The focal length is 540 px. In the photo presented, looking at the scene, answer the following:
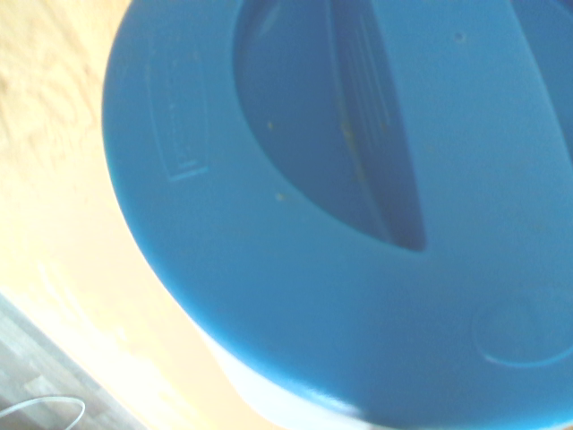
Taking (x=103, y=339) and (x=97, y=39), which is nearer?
(x=97, y=39)

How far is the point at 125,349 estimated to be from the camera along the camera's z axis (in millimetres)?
496

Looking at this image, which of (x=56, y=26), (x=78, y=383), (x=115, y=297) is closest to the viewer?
(x=56, y=26)

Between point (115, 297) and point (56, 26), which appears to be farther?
point (115, 297)

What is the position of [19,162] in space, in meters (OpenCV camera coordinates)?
(-0.182, -0.032, 0.371)

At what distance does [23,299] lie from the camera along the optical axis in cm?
43.8

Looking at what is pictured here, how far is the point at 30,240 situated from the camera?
1.342 ft

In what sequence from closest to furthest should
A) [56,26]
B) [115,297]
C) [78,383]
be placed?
[56,26] → [115,297] → [78,383]

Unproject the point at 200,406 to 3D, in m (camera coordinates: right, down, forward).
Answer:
(-0.090, 0.204, 0.567)

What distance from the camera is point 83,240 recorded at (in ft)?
1.369

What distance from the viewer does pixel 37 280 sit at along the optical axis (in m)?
0.431

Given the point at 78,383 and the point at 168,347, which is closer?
the point at 168,347

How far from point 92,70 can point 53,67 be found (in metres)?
0.023

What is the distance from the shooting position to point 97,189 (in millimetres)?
393

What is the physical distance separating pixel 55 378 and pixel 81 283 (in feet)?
4.733

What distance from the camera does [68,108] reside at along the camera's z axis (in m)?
0.354

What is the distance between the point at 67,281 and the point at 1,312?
123.9 cm

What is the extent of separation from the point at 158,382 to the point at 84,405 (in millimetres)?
1453

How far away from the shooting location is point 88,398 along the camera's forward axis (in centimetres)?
177.3

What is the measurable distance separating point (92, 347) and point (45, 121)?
0.222m

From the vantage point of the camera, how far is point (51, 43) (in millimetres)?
330

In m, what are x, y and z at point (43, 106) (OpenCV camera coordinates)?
(-0.156, -0.066, 0.350)

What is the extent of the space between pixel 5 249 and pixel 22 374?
4.786ft
